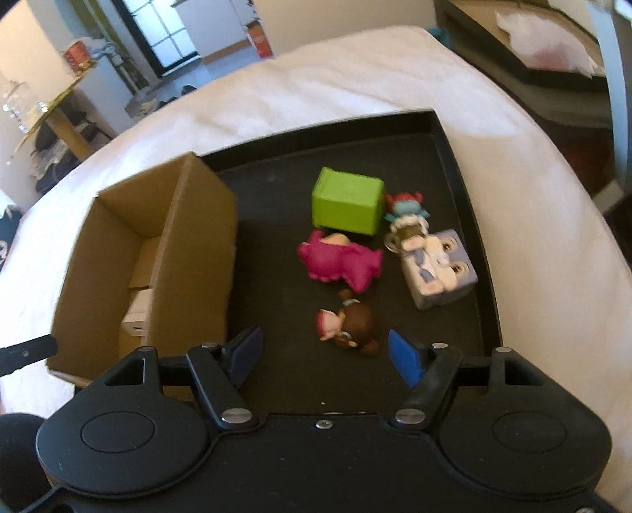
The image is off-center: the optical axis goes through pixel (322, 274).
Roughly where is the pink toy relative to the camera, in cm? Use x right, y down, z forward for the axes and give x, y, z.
[0.4, -0.1, 22.6]
